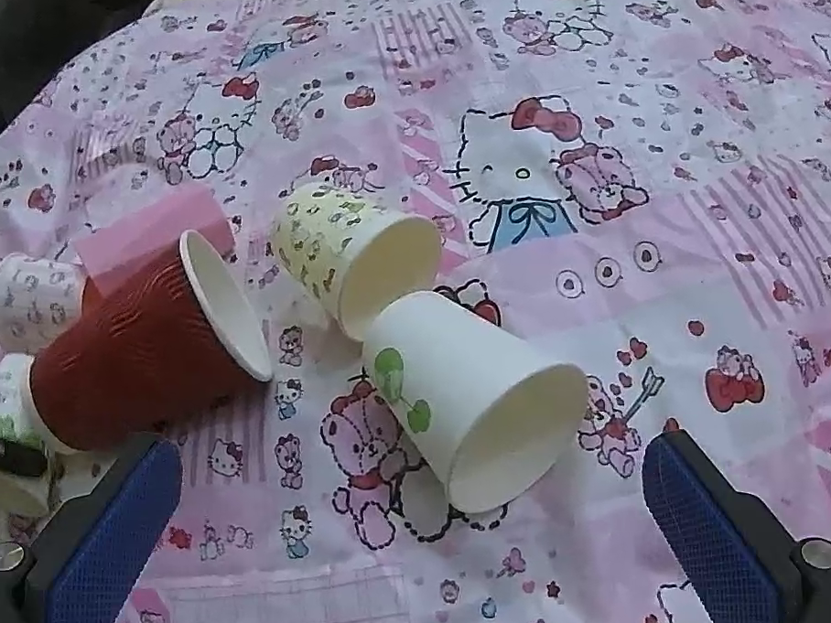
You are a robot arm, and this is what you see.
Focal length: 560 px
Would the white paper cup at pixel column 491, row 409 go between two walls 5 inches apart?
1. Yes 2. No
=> 1. Yes
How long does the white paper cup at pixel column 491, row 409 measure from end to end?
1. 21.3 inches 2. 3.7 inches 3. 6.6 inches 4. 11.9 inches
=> 2. 3.7 inches
